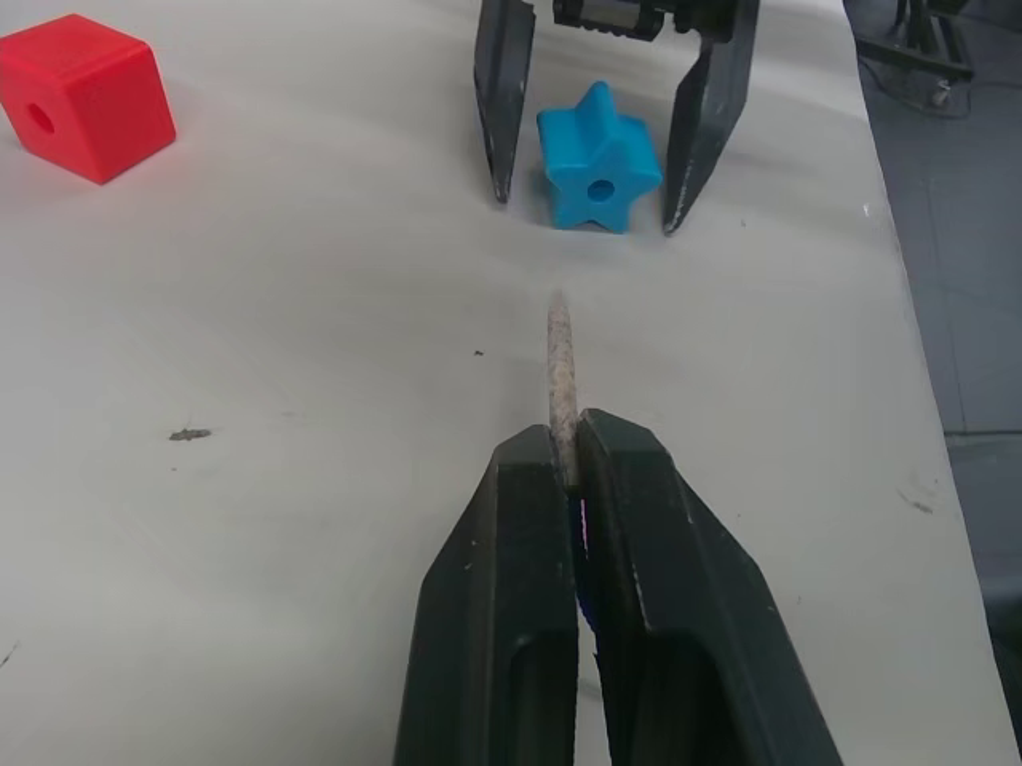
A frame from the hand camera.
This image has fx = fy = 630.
(1) how wide the star block is in inches? Just the number.
Solution: 1.2
